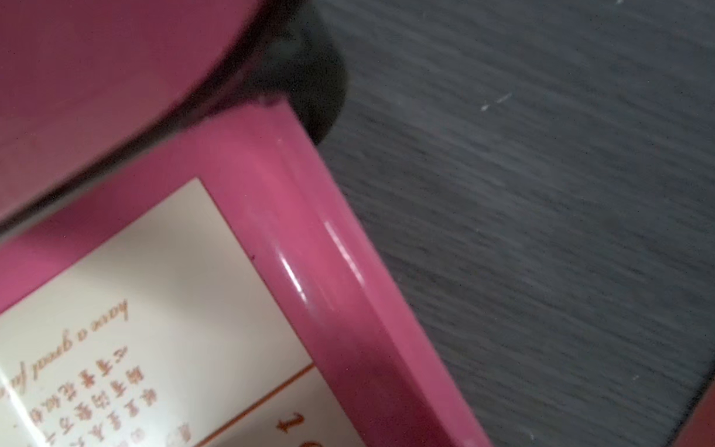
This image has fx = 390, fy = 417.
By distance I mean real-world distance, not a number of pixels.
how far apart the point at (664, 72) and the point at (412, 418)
10.9 centimetres
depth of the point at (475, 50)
11.8 centimetres
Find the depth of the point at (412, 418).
10.3 centimetres
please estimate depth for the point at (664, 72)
12.2 centimetres
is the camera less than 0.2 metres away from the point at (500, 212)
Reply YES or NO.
YES
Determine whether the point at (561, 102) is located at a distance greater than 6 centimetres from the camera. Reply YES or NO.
YES
